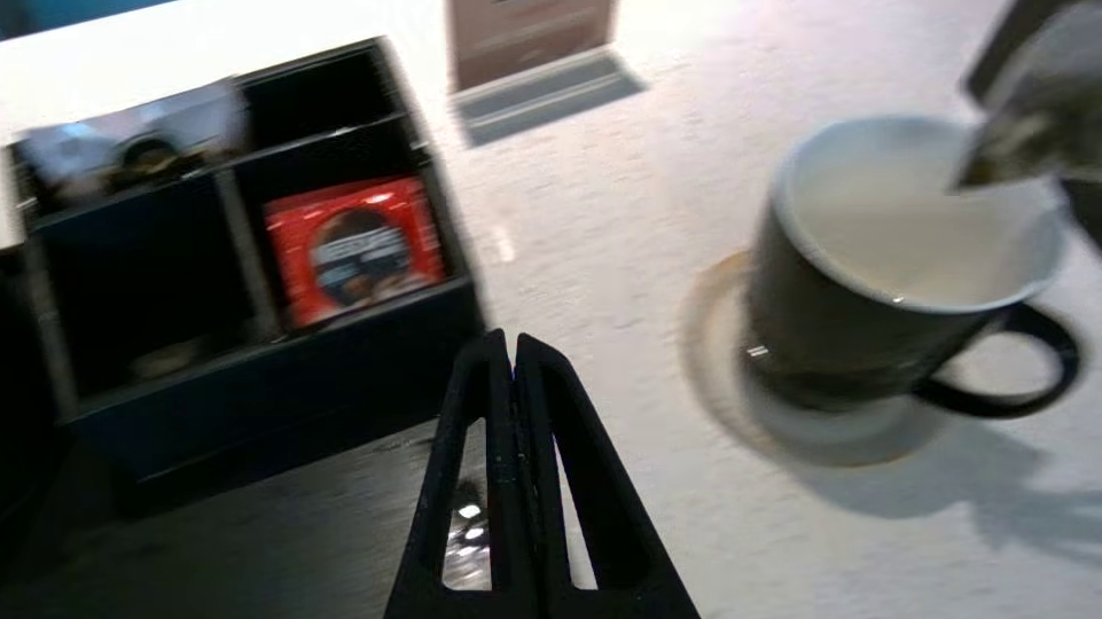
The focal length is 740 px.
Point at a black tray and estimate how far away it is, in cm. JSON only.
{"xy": [153, 275], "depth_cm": 33.1}
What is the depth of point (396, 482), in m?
0.311
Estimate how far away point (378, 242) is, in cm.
31.8
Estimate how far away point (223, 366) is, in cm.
27.3
